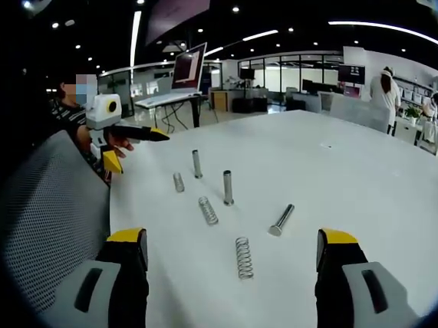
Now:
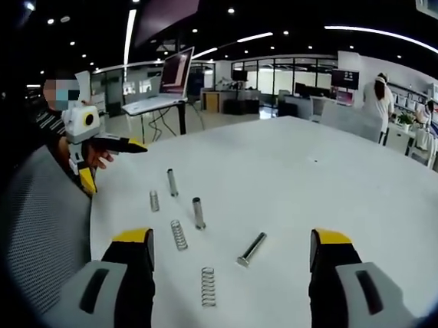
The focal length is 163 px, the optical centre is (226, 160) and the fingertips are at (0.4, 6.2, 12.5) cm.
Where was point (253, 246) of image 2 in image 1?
[284, 215]
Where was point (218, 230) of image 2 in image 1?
[245, 205]
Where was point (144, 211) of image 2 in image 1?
[167, 194]
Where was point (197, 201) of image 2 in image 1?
[228, 174]
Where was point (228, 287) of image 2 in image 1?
[263, 257]
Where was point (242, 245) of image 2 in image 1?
[272, 217]
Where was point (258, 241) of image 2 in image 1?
[288, 211]
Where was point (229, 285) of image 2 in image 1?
[263, 254]
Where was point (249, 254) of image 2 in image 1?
[281, 222]
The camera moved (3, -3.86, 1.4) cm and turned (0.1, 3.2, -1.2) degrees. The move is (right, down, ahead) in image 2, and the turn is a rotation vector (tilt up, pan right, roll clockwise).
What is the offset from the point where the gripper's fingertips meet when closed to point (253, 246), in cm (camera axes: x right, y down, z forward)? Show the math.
Match in image 1: (284, 215)
Lens distortion: too large to triangulate
Depth: about 20.4 cm
Right of the camera: about 3.9 cm
Down from the camera: about 12.1 cm
Offset = (right, down, depth) - fingertips = (3.9, 12.1, 20.4) - (0.4, 6.2, 12.5) = (3.5, 5.9, 7.9) cm
Would the fingertips close on that exact spot? no
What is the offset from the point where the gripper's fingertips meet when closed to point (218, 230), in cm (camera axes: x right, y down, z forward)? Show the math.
Match in image 1: (245, 205)
Lens distortion: too large to triangulate
Depth: about 24.1 cm
Right of the camera: about -1.3 cm
Down from the camera: about 11.1 cm
Offset = (right, down, depth) - fingertips = (-1.3, 11.1, 24.1) - (0.4, 6.2, 12.5) = (-1.7, 4.9, 11.6) cm
Would the fingertips close on that exact spot? no
